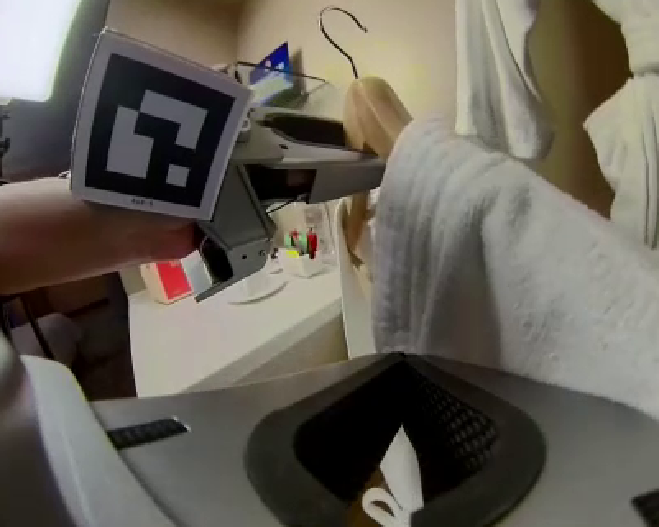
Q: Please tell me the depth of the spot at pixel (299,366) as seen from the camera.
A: 40.4 cm
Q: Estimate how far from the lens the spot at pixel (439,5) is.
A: 30.6 cm
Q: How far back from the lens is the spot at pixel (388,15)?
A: 39.3 cm
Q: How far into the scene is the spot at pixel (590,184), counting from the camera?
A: 24.1 cm
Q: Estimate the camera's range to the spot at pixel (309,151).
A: 15.1 cm
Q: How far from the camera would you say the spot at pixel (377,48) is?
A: 44.6 cm
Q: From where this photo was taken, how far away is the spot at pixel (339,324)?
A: 45.7 cm
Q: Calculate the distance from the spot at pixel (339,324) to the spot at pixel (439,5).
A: 66.4 cm
